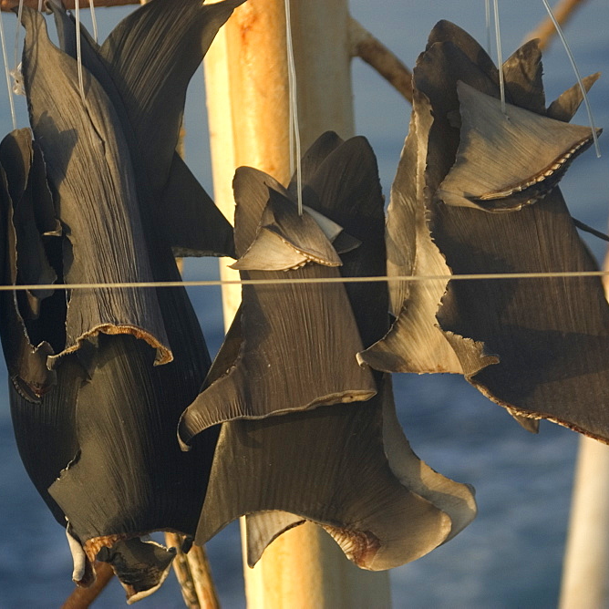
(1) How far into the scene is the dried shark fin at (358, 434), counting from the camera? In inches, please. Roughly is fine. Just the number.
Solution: 52
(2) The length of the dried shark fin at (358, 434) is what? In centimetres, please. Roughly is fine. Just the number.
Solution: 35
